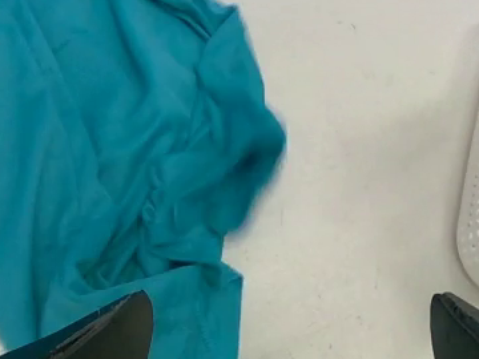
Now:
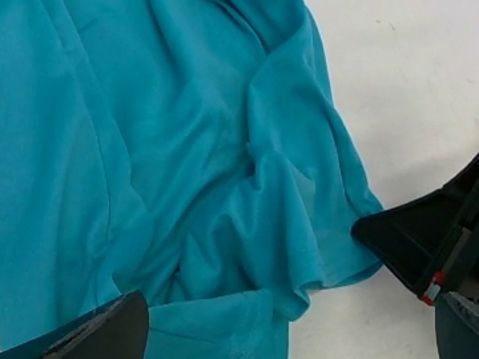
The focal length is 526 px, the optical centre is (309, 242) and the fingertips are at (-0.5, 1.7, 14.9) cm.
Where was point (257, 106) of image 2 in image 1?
[211, 109]
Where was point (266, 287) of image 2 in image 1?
[213, 265]
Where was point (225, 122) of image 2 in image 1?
[184, 124]
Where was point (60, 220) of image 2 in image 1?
[36, 213]
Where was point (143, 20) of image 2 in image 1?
[111, 37]
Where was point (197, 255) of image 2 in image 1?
[155, 240]
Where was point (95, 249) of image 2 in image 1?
[66, 236]
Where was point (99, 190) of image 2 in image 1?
[69, 188]
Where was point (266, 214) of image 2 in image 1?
[213, 204]
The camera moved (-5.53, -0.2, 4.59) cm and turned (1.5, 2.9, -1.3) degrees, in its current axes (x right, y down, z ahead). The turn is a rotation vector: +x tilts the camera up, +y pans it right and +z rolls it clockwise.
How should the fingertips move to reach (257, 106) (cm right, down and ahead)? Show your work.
Same point in image 1: (211, 109)
Lens distortion: small
Corrected for the turn = (211, 109) rotated by (-1.5, -2.9, 1.3) degrees = (187, 120)
Parallax in x = 187 - 257 = -70 px
Pixels from centre = 187 - 309 = -122 px
Depth = (focal length · move right - pixels from centre · move ahead) / parallax = (526 · (-5.53) - (-122) · 4.59) / (-70) = (-2908.78 - (-559.98)) / (-70) = -2348.8 / (-70) = 33.6 cm
Right of the camera = (x - centre x) · depth / focal length = (257 - 309) · 33.6 / 526 = -3.3 cm
Down from the camera = (y - centre y) · depth / focal length = (106 - 242) · 33.6 / 526 = -8.7 cm
Offset = (right, down, depth) - fingertips = (-3.3, -8.7, 33.6) - (-0.5, 1.7, 14.9) = (-2.8, -10.4, 18.7) cm
Between the fingers? no
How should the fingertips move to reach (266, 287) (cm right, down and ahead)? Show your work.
Same point in image 1: (213, 265)
Lens distortion: small
Corrected for the turn = (213, 265) rotated by (-1.5, -2.9, 1.3) degrees = (184, 277)
Parallax in x = 184 - 266 = -82 px
Pixels from centre = 184 - 309 = -125 px
Depth = (focal length · move right - pixels from centre · move ahead) / parallax = (526 · (-5.53) - (-125) · 4.59) / (-82) = (-2908.78 - (-573.75)) / (-82) = -2335.03 / (-82) = 28.5 cm
Right of the camera = (x - centre x) · depth / focal length = (266 - 309) · 28.5 / 526 = -2.3 cm
Down from the camera = (y - centre y) · depth / focal length = (287 - 242) · 28.5 / 526 = 2.4 cm
Offset = (right, down, depth) - fingertips = (-2.3, 2.4, 28.5) - (-0.5, 1.7, 14.9) = (-1.8, 0.7, 13.6) cm
Between the fingers? no
